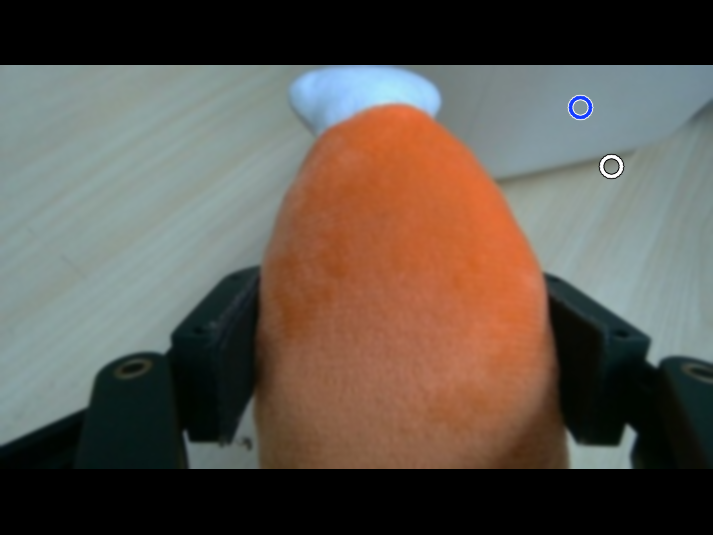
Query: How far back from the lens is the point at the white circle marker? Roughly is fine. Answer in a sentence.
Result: The camera is 225 mm from the point at the white circle marker.
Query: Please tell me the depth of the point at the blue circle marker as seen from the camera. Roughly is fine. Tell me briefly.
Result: About 162 mm from the camera.
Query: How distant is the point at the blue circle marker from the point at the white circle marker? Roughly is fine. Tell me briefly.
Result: approx 86 mm
